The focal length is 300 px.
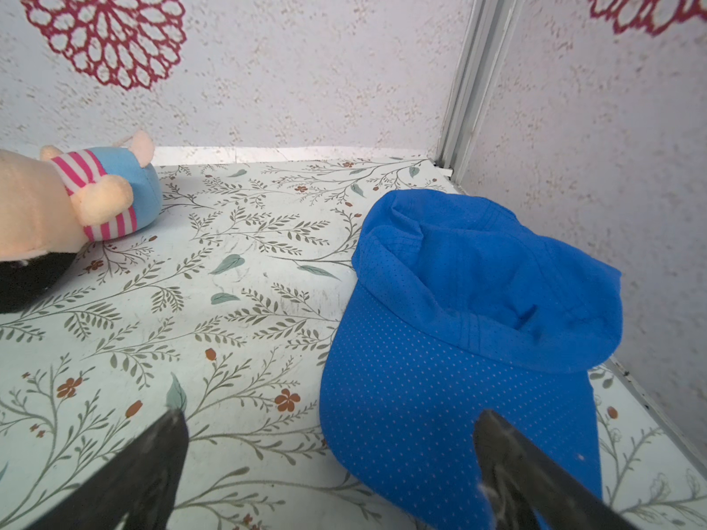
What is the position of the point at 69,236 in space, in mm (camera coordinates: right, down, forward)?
(-223, -21, 215)

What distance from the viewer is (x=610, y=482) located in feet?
0.582

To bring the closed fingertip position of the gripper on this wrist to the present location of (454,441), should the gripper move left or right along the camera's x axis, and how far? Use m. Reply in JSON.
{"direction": "right", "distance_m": 0.055}

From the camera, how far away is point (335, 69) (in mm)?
413

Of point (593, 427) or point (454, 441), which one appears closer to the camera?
point (454, 441)

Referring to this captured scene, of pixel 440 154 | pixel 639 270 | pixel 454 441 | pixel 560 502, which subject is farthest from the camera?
pixel 440 154

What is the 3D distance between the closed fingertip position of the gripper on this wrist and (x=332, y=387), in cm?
9.3

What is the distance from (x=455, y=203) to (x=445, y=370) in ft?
0.569

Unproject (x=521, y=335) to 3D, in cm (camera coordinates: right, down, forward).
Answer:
(10.0, 4.0, 18.7)

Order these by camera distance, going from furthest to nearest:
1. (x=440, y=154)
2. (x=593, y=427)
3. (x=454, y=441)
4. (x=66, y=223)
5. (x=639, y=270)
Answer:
(x=440, y=154) > (x=639, y=270) > (x=66, y=223) > (x=593, y=427) > (x=454, y=441)

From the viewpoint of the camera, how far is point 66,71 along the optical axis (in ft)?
1.119

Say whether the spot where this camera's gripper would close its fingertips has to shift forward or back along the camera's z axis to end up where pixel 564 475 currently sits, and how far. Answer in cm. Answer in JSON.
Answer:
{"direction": "back", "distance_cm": 2.4}

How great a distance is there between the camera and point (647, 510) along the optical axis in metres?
0.170

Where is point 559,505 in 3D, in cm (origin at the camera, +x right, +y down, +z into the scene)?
(4.3, 4.8, 6.7)

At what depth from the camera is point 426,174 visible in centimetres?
43.0

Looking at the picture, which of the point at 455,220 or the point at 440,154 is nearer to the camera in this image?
the point at 455,220

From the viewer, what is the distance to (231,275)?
0.848 ft

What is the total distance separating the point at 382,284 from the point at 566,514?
15.9 centimetres

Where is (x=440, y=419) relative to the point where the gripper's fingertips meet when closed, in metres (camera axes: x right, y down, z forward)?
(0.050, 0.024, 0.060)

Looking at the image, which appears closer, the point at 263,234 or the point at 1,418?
the point at 1,418

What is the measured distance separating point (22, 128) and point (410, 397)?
1.861 ft

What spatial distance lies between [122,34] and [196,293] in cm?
33.5

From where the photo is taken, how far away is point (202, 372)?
0.194m

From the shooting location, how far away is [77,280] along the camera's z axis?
9.30 inches

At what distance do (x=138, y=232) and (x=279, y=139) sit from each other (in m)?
0.247

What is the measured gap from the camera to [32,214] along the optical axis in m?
0.192

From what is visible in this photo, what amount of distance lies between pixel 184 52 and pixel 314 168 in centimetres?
21.2
